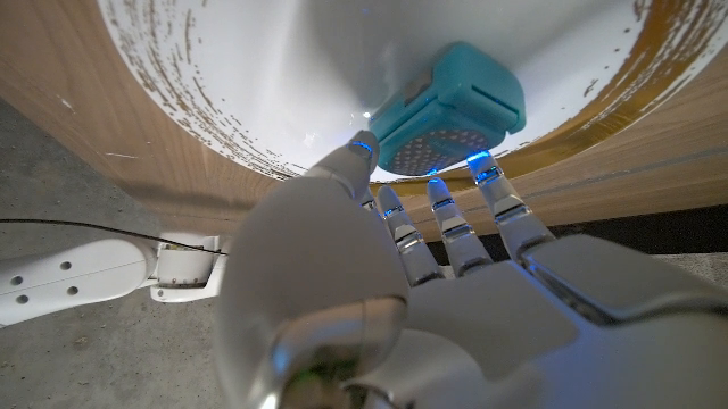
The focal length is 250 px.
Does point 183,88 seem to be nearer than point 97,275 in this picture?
Yes

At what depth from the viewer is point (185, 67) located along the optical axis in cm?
11.8

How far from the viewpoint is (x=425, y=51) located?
0.12m

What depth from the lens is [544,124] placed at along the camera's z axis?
161 millimetres

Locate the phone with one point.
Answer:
[455, 108]

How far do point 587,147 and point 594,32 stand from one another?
0.08m

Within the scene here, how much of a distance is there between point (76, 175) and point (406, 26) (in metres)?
0.86

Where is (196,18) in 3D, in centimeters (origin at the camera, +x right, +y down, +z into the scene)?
(-6.6, -7.2, 9.9)

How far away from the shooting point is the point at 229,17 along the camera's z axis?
100 mm

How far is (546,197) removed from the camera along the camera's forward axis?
32.1 cm

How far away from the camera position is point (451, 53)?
10.8 cm

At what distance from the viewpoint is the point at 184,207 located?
0.43 m

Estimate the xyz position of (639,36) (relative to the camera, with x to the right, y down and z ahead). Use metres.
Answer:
(0.108, -0.065, 0.099)

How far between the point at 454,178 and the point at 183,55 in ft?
0.69

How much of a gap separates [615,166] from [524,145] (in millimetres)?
118

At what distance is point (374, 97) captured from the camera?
14.5 cm

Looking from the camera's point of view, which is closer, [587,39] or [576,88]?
[587,39]

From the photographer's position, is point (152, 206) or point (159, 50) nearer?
point (159, 50)
